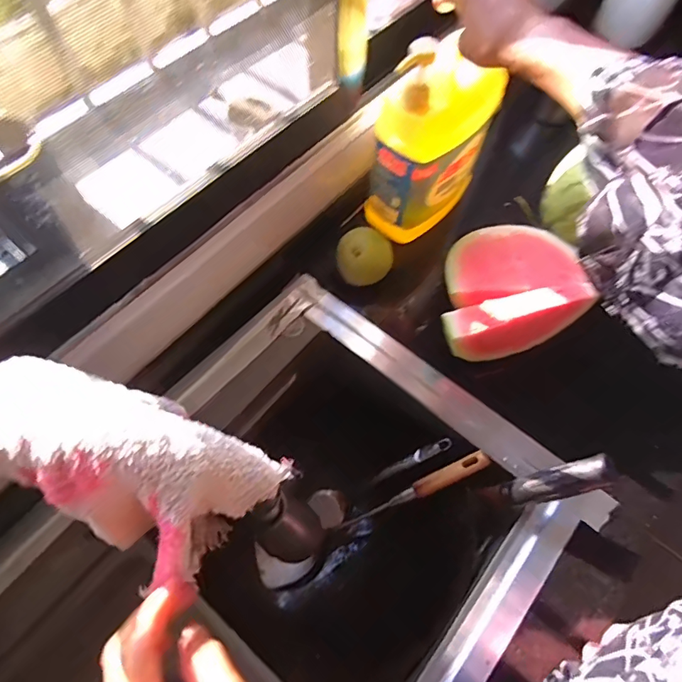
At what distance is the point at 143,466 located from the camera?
0.24 m

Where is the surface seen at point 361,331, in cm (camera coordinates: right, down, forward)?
(3.0, -1.3, 66.8)

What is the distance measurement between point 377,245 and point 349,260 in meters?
0.05

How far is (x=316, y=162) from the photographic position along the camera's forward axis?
61.9 centimetres

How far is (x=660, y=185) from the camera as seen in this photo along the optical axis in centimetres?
30.1

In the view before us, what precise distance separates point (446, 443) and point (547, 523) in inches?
6.59

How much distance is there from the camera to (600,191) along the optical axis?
0.34 m

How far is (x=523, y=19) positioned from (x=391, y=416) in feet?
1.57

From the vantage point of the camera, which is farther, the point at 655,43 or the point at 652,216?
the point at 655,43

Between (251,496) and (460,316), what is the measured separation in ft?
1.25

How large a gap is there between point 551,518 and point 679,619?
15.78 inches

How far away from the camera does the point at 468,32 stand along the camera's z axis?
0.43 meters

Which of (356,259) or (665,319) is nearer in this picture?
(665,319)

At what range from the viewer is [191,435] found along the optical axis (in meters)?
0.26

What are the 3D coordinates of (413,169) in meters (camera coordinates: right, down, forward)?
(0.094, -0.221, 0.594)

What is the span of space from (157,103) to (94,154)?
0.381 feet

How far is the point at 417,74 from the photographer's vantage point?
0.50 m

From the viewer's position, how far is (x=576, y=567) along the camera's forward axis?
550 mm

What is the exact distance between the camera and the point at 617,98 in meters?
0.33

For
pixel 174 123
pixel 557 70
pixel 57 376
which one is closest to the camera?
pixel 57 376

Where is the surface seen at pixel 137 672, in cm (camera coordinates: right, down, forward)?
(-10.3, 16.7, 23.2)

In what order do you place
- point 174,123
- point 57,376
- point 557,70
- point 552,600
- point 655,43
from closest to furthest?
point 57,376
point 557,70
point 552,600
point 174,123
point 655,43

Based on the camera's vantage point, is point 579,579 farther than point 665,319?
Yes
